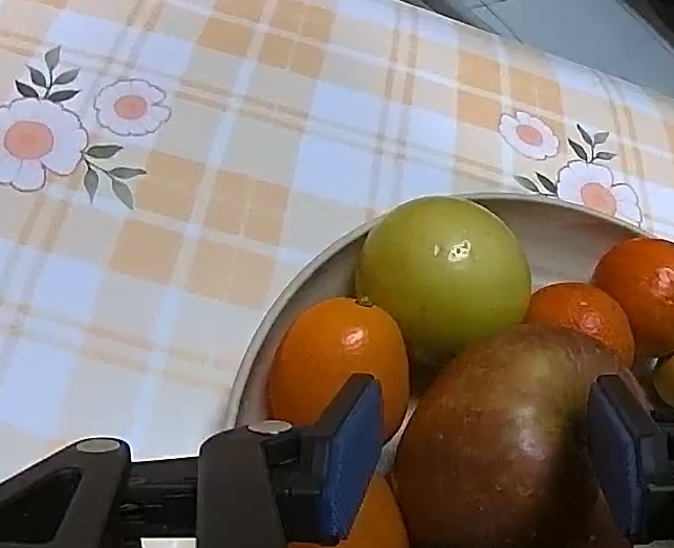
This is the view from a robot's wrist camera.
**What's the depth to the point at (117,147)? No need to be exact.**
It's roughly 25 centimetres from the lens.

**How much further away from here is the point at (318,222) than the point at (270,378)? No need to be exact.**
Approximately 6 centimetres.

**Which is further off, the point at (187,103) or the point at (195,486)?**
The point at (187,103), by depth.

